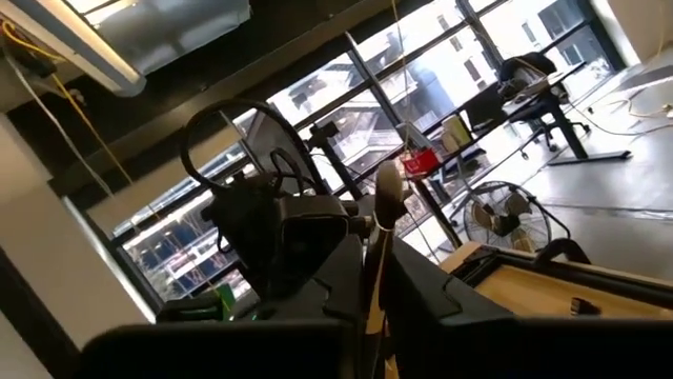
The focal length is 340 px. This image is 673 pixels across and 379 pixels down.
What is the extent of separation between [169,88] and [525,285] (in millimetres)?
3396

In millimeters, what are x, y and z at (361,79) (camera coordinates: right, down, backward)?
(195, -1185, -3645)

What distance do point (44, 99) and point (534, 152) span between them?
4.691 meters

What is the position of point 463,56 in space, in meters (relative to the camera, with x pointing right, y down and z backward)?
(1.353, -1.506, -3.816)

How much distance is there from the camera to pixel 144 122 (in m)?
3.104

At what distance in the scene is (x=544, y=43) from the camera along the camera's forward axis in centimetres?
390.7

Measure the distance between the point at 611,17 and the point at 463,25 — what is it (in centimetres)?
162.6

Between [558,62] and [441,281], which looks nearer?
[441,281]

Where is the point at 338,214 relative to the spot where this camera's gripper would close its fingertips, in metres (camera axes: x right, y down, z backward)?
(-0.014, -0.003, -0.109)

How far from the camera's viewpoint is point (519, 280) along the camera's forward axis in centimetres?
61.1

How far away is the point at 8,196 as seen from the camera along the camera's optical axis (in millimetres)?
2732

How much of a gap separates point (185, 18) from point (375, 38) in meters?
1.937

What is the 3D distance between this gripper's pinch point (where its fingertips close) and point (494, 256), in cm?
67.4

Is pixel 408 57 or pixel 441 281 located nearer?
pixel 441 281

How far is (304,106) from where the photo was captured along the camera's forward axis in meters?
3.550

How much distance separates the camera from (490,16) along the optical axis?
3.839 meters

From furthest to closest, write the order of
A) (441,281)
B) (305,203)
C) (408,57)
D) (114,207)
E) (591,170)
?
(408,57)
(114,207)
(591,170)
(305,203)
(441,281)

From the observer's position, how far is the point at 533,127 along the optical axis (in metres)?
3.580

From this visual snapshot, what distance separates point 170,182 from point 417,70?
9.181ft

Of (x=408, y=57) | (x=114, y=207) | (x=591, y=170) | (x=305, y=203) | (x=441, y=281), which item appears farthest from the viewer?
(x=408, y=57)

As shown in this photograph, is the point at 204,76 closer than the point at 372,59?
Yes

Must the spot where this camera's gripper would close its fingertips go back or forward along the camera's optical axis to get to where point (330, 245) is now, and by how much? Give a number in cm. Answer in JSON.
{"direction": "forward", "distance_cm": 11.5}

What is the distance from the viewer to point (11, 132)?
2.873 meters

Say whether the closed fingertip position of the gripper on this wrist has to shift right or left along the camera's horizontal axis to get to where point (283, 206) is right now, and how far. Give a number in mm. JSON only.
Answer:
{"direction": "left", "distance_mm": 49}

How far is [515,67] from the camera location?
331.5 cm

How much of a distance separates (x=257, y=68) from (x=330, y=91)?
2.540ft

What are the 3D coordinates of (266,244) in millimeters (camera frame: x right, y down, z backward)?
(-60, 43, -269)
